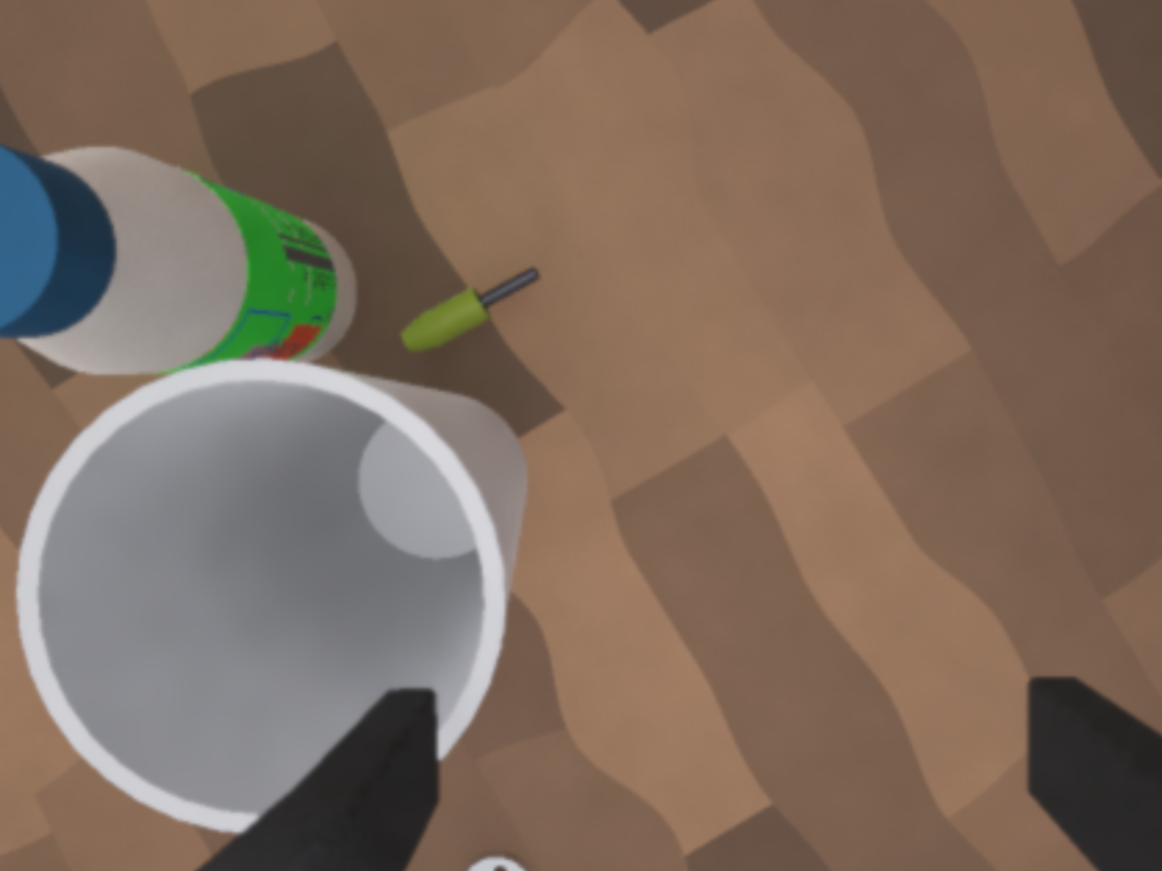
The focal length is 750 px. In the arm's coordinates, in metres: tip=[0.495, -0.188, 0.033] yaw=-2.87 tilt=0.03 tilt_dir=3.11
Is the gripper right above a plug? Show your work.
Plug: pixel (461, 314)
Going straight down, the gripper lands at: (677, 537)
Offset right in the picture ≈ -0.059 m
Offset up in the picture ≈ 0.066 m
Picture right, in the arm's axes = (cos(yaw), sin(yaw)) = (cos(-2.87), sin(-2.87)) = (-0.963, -0.268)
Picture up, in the arm's axes = (-sin(yaw), cos(yaw)) = (0.268, -0.963)
Move = offset right × picture right + offset up × picture up = -0.059 × (-0.963, -0.268) + 0.066 × (0.268, -0.963) = (0.075, -0.048) m
Target = tip + move = (0.495, -0.188) + (0.075, -0.048) = (0.570, -0.236) m
Length of the move = √(0.075² + (-0.048)²) = 0.089 m
Lined up (within 0.02 m)? 0.089 ≥ 0.02, so no
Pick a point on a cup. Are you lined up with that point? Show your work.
Cup: pixel (264, 575)
Going straight down, the gripper lands at: (677, 537)
Offset right in the picture ≈ -0.094 m
Offset up in the picture ≈ 0.008 m, after correcting for the viewing angle (in raw pixels, the point is below the landing spot)
Picture right, in the arm's axes = (cos(yaw), sin(yaw)) = (cos(-2.87), sin(-2.87)) = (-0.963, -0.268)
Picture up, in the arm's axes = (-sin(yaw), cos(yaw)) = (0.268, -0.963)
Move = offset right × picture right + offset up × picture up = -0.094 × (-0.963, -0.268) + 0.008 × (0.268, -0.963) = (0.093, 0.017) m
Target = tip + move = (0.495, -0.188) + (0.093, 0.017) = (0.588, -0.171) m
Length of the move = √(0.093² + 0.017²) = 0.095 m
Lined up (within 0.02 m)? 0.095 ≥ 0.02, so no
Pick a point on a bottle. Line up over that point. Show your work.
Bottle: pixel (128, 262)
Going straight down, the gripper lands at: (677, 537)
Offset right in the picture ≈ -0.098 m
Offset up in the picture ≈ 0.072 m
Picture right, in the arm's axes = (cos(yaw), sin(yaw)) = (cos(-2.87), sin(-2.87)) = (-0.963, -0.268)
Picture up, in the arm's axes = (-sin(yaw), cos(yaw)) = (0.268, -0.963)
Move = offset right × picture right + offset up × picture up = -0.098 × (-0.963, -0.268) + 0.072 × (0.268, -0.963) = (0.114, -0.043) m
Target = tip + move = (0.495, -0.188) + (0.114, -0.043) = (0.609, -0.231) m
Length of the move = √(0.114² + (-0.043)²) = 0.122 m
Already lined up (within 0.02 m)? 0.122 ≥ 0.02, so no
